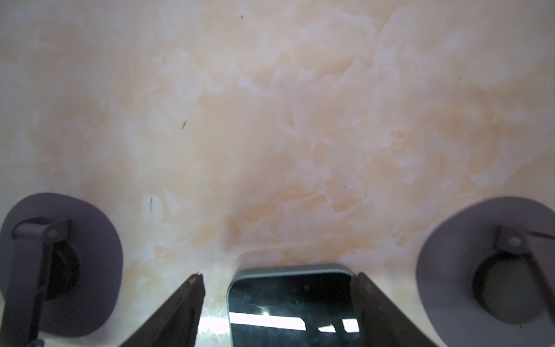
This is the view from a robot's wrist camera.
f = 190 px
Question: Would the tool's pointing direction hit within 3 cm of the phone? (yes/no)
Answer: Yes.

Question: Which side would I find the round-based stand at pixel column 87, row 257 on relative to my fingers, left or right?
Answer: left

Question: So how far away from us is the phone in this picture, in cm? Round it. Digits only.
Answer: 10

